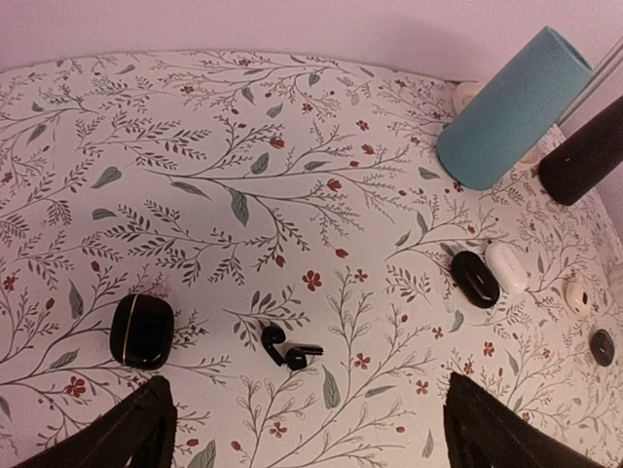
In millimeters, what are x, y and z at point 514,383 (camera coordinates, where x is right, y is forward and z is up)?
(217, 279, -162)

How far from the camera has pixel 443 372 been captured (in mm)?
267

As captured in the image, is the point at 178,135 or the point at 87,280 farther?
the point at 178,135

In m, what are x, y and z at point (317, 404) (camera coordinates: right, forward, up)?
(0.007, 0.229, -0.132)

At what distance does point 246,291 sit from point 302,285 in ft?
0.152

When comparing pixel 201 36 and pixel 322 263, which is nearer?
pixel 322 263

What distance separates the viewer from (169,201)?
0.275 meters

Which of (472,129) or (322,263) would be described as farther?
(472,129)

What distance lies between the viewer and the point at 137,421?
0.070 meters

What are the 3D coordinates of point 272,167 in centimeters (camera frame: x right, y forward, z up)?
(-3.6, 32.1, 6.1)

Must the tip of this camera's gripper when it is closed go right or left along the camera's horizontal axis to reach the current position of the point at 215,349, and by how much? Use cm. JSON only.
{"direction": "left", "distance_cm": 6.9}

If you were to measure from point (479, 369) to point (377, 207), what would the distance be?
195mm

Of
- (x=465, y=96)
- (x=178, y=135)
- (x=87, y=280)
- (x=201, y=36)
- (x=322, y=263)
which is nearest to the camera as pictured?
(x=87, y=280)

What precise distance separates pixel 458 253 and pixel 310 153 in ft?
0.612

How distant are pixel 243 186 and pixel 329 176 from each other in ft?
0.291

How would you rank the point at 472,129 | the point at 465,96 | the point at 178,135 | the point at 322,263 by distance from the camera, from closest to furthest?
1. the point at 322,263
2. the point at 178,135
3. the point at 472,129
4. the point at 465,96

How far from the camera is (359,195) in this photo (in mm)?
335

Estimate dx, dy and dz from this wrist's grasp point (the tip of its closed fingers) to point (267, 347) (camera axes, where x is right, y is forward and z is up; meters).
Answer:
(-0.031, 0.143, -0.036)

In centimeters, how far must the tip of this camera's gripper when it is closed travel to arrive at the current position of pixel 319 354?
15.8

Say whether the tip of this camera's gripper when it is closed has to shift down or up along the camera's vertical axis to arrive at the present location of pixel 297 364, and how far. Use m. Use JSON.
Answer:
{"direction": "down", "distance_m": 0.048}

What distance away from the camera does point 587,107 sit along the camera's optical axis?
579 mm

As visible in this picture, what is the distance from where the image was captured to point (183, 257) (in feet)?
0.835

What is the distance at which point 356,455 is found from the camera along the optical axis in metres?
0.215

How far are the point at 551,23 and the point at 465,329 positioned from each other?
1.850 ft

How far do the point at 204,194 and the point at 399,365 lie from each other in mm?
226

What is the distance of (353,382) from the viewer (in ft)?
0.800

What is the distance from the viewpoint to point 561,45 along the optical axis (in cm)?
21.6
